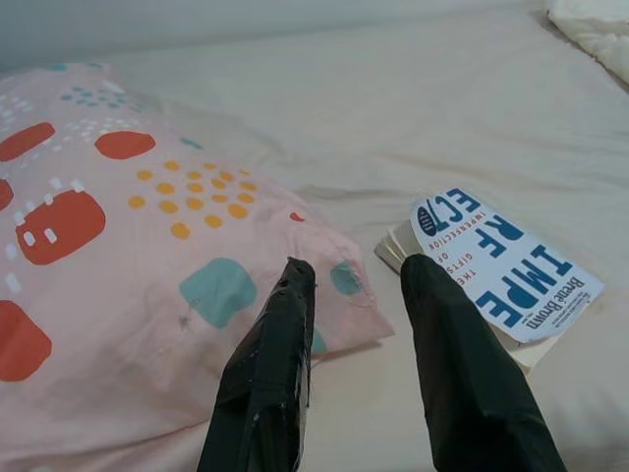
the spot at pixel <73, 125> camera range: 42.0 centimetres
depth offset the spot at pixel <486, 121> relative to the spot at pixel <114, 166>: 26.2 centimetres
the spot at pixel <441, 202> distance to camera: 48.3 centimetres
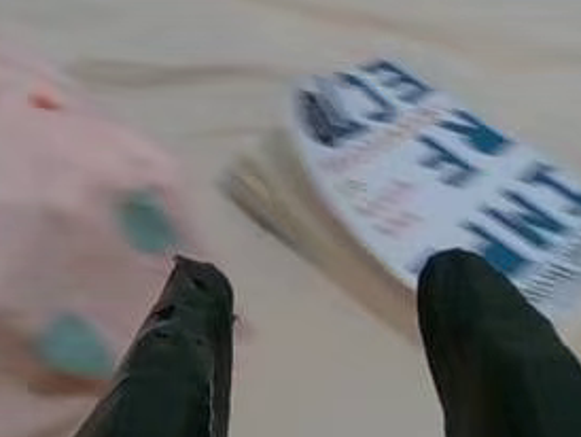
the spot at pixel <145, 421> camera range: 7.1 centimetres
depth offset the spot at pixel <554, 49> relative to the spot at pixel <319, 331>: 14.6 centimetres
the spot at pixel <507, 102> distance to camera: 55.4 centimetres
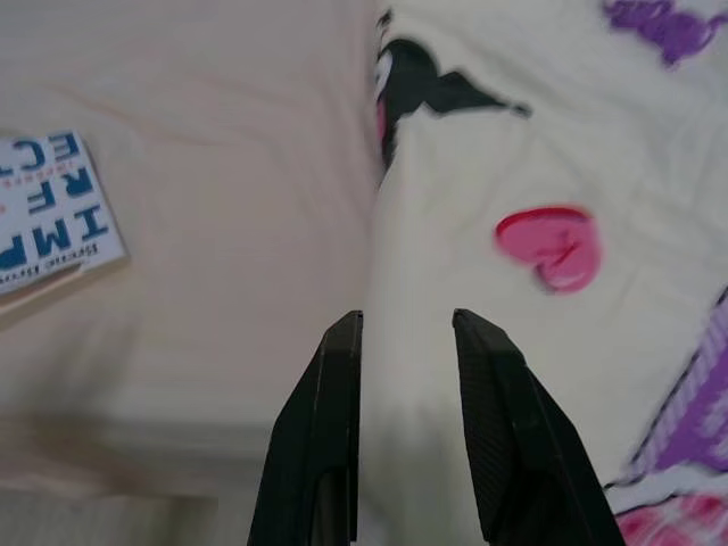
the spot at pixel <255, 330> camera range: 38.4 centimetres
depth offset the spot at pixel <263, 60> relative to the spot at pixel <630, 66>: 14.8 centimetres
the spot at pixel <402, 225> distance to camera: 33.8 centimetres
